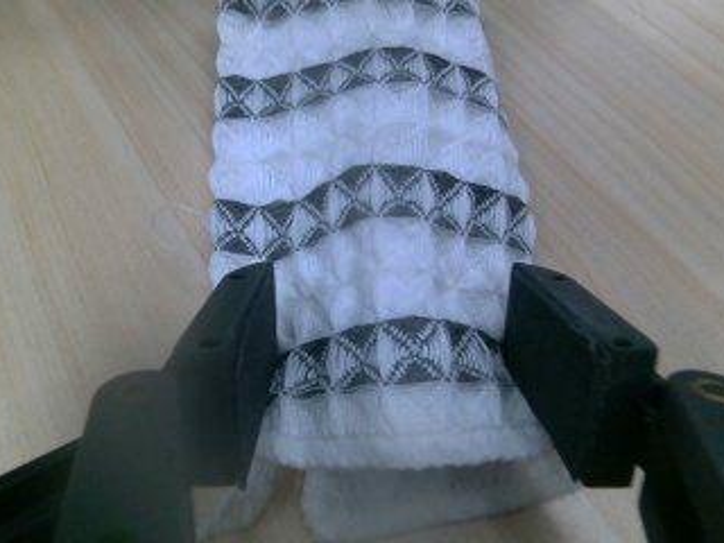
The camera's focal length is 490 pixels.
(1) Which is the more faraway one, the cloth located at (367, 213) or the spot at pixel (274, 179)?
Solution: The spot at pixel (274, 179).
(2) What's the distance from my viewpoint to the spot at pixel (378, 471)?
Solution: 8 cm.
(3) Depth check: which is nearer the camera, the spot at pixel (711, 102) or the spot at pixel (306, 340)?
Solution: The spot at pixel (306, 340).
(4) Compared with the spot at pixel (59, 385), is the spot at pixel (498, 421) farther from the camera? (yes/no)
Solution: No.
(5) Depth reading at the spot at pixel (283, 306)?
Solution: 10 cm.
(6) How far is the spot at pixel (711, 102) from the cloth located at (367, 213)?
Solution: 12 cm.
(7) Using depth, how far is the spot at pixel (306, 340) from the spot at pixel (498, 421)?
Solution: 4 cm.
